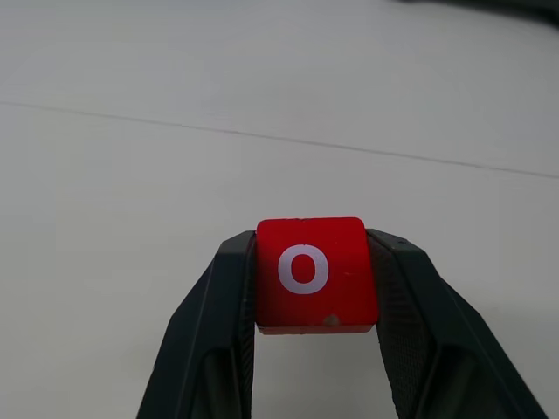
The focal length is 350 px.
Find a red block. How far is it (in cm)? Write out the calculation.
Location: (315, 285)
Endpoints: (314, 219), (317, 333)
Apparent span = √((317 − 314)² + (333 − 219)²) = 114 px
Physical span ≈ 2.9 cm
Depth = focal length × physical span ÷ apparent span = 350 × 2.9 ÷ 114 = 8.9 cm
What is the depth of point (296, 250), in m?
0.090
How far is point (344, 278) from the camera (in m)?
0.087
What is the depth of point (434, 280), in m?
0.067
